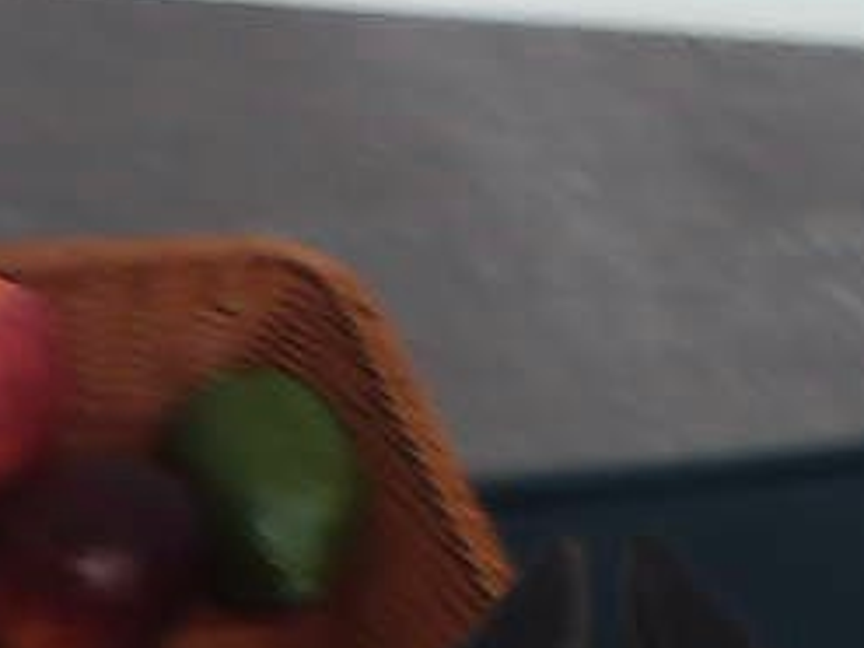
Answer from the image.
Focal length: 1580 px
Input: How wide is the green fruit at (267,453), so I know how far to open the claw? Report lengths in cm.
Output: 4.5cm
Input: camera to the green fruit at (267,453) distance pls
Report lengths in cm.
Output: 46.1cm
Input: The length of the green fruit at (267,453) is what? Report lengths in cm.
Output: 7.2cm
